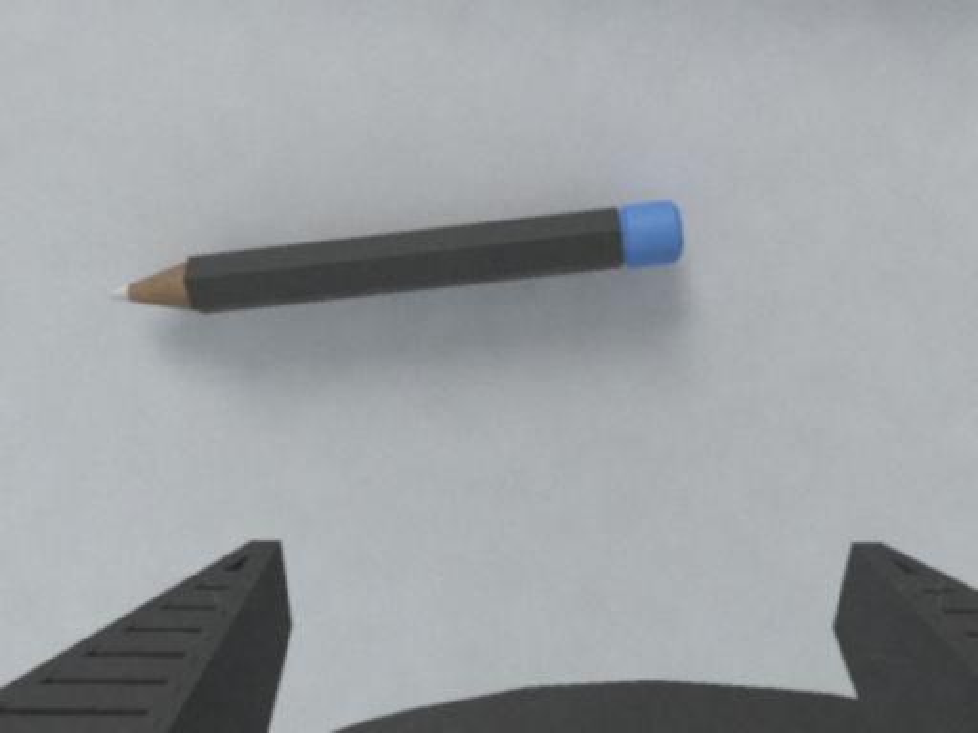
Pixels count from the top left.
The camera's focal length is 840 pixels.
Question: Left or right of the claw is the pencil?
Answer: left

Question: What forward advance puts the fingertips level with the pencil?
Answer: about 1.2 in

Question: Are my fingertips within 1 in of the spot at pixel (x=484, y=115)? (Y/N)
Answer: N

